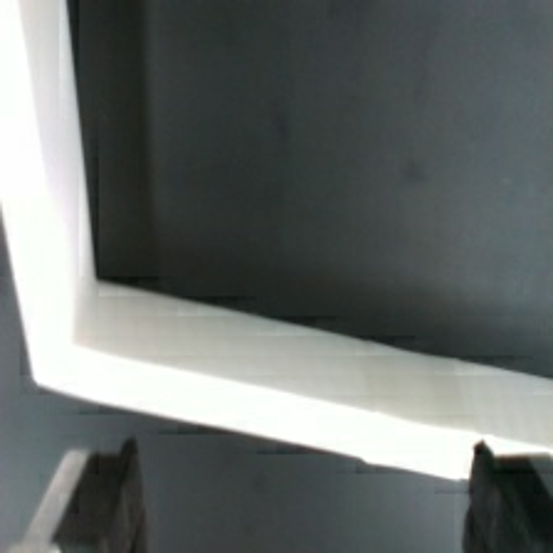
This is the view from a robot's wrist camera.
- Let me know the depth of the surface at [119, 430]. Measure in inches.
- 10.0 inches
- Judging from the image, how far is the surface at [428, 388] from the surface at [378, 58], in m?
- 0.102 metres
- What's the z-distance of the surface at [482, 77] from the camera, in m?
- 0.165 metres
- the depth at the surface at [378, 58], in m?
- 0.164 metres
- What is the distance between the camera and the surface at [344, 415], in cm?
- 19.6 centimetres
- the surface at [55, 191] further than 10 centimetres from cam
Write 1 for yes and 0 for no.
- 1
